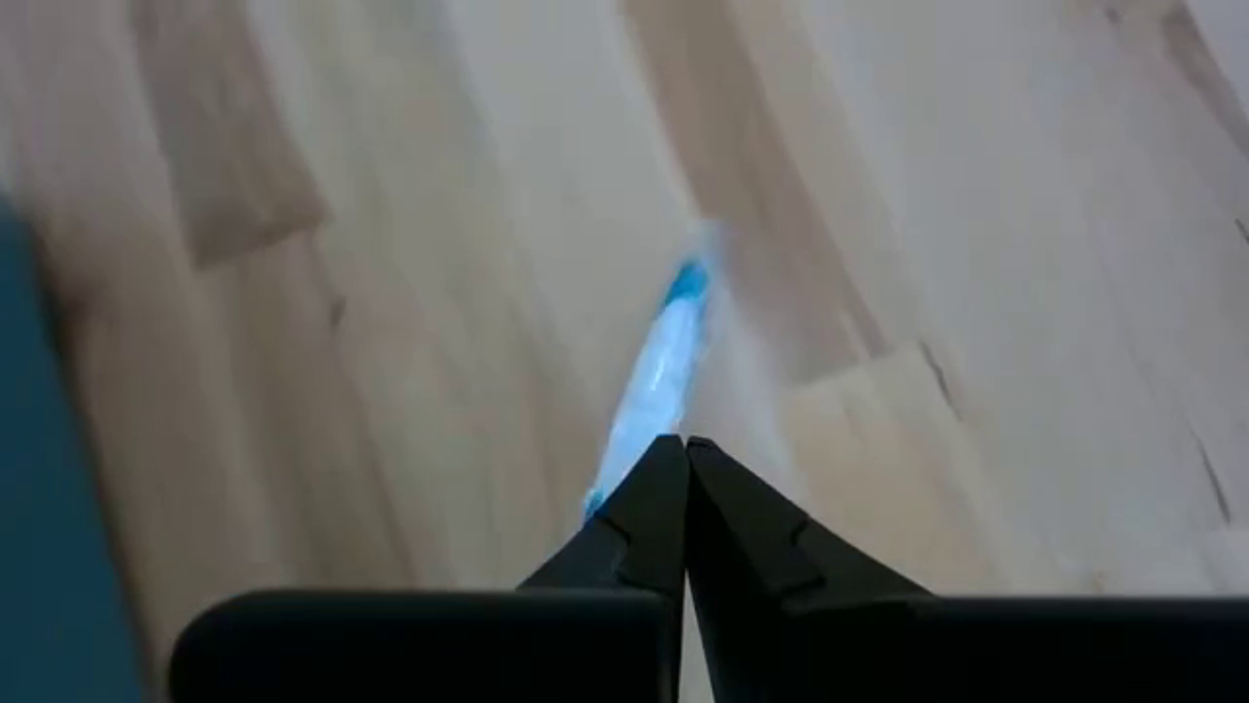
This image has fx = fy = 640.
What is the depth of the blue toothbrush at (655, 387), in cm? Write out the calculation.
Physical size: about 1.4 cm
Edge pixels: (631, 377), (685, 399)
Size in the image = sqrt((685 - 631)^2 + (399 - 377)^2) = 58 px
Depth = focal length * physical size / size in the image = 640 * 1.4 / 58 = 15.4 cm
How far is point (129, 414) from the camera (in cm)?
16.7
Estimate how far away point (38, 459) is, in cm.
16.4
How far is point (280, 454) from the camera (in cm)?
16.2
